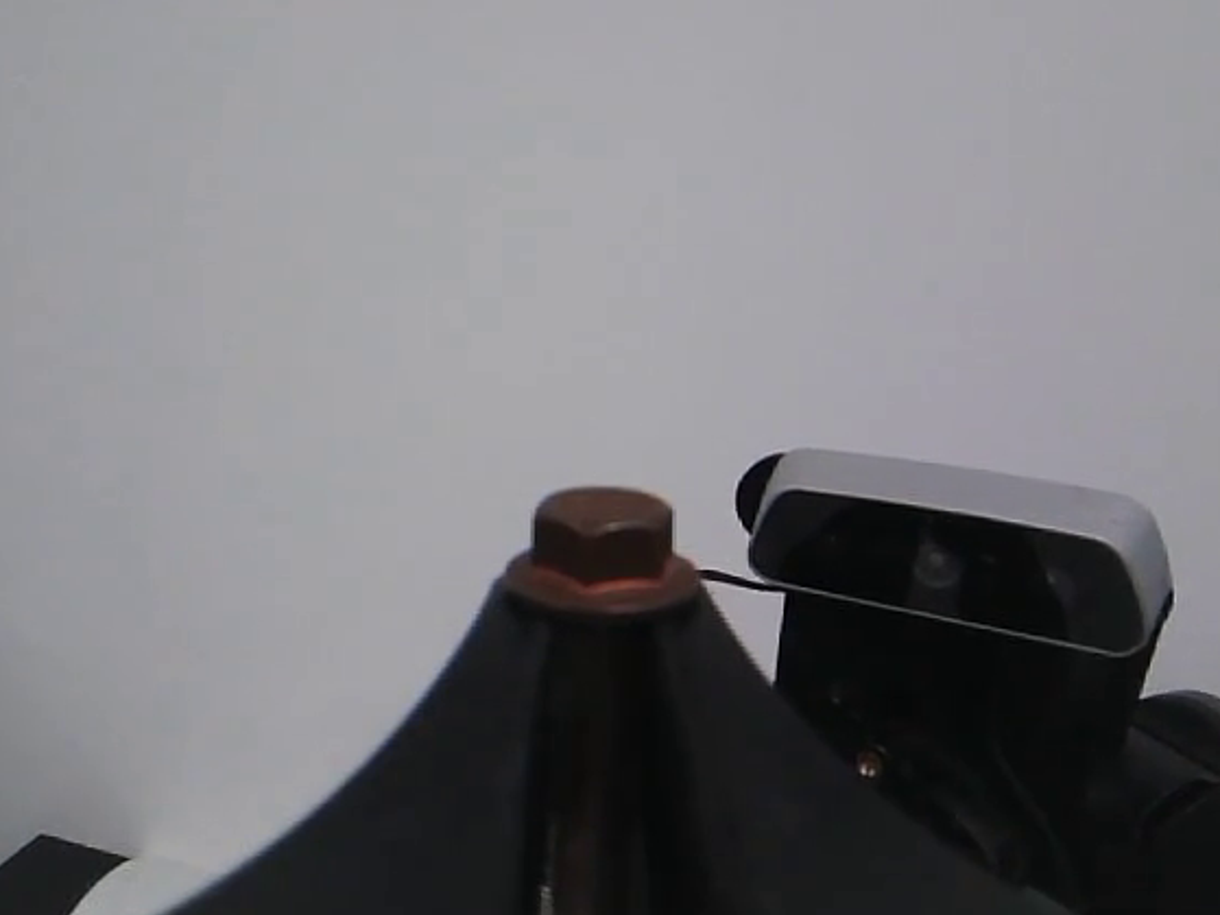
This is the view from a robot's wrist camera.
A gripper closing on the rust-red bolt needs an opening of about 0.6 inches.
